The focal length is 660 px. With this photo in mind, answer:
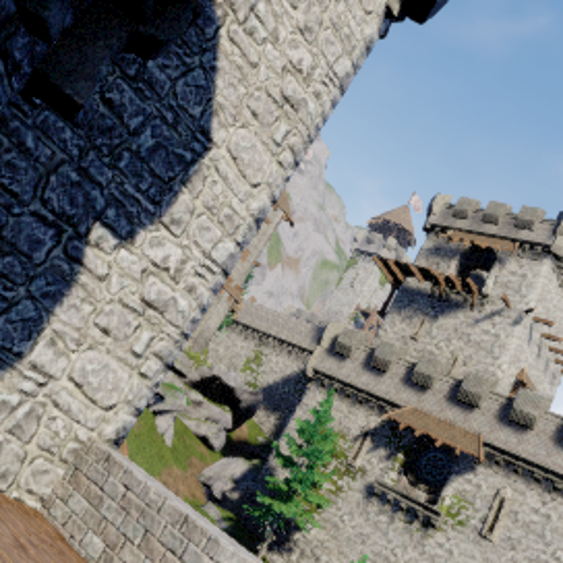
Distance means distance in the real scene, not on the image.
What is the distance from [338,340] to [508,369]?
1145 centimetres

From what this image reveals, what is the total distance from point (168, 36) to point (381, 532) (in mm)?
37763

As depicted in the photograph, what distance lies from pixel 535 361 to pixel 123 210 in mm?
46873

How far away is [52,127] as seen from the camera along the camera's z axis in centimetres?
706

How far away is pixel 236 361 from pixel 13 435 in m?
61.5

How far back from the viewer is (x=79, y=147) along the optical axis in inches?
290

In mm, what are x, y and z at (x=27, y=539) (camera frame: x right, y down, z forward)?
(-2514, 2473, 6708)

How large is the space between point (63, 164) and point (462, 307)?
45.8 meters

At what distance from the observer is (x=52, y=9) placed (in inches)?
155

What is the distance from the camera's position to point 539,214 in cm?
5028

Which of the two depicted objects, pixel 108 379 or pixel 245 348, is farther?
pixel 245 348

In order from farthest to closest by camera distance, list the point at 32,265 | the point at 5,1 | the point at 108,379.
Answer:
the point at 108,379 → the point at 32,265 → the point at 5,1

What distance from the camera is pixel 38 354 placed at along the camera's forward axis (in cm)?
764

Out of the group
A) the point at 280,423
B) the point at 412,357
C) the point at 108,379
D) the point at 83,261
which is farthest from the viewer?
the point at 280,423

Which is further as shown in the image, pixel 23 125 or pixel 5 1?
pixel 23 125

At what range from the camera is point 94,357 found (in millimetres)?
8213

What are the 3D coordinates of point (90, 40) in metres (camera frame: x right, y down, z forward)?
(-1.51, -1.90, 4.87)

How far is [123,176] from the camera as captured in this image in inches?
310

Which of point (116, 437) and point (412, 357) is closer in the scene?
point (116, 437)

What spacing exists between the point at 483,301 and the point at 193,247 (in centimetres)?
4320

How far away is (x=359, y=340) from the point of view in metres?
45.6

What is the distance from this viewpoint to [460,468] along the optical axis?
3885 cm

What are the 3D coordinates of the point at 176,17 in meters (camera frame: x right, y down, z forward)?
(-0.87, -2.21, 5.20)
